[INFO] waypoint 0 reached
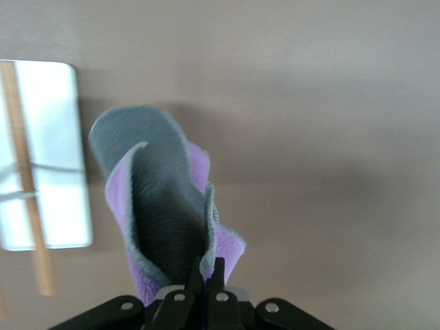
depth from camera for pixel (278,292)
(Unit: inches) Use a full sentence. The camera sees pixel (278,292) at a depth of 20.5 inches.
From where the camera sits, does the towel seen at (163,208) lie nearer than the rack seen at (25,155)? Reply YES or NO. YES
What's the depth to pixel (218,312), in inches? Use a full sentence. Seen from the camera, pixel (218,312) lies at a depth of 4.1 inches.
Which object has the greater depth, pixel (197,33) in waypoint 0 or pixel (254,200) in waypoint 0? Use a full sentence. Given pixel (197,33) in waypoint 0 and pixel (254,200) in waypoint 0, the farther one from the lens is pixel (254,200) in waypoint 0.
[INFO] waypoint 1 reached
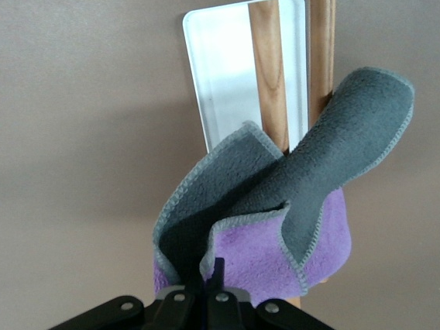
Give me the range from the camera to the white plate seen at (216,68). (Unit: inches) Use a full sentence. The white plate seen at (216,68) has a depth from the camera of 10.6 inches.
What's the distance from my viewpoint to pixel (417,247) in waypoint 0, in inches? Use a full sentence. Relative to the camera, pixel (417,247) in waypoint 0 sits at a depth of 21.7 inches.
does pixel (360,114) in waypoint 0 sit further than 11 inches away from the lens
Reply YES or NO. YES
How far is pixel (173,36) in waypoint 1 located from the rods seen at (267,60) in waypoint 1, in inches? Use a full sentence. From pixel (173,36) in waypoint 1 to the rods seen at (267,60) in waypoint 1 it is 5.4 inches.
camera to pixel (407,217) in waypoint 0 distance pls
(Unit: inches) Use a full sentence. The camera sees pixel (407,217) in waypoint 0 at a depth of 20.7 inches.
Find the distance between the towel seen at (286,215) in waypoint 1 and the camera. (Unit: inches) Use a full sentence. The photo places the towel seen at (286,215) in waypoint 1 at a depth of 6.6 inches.
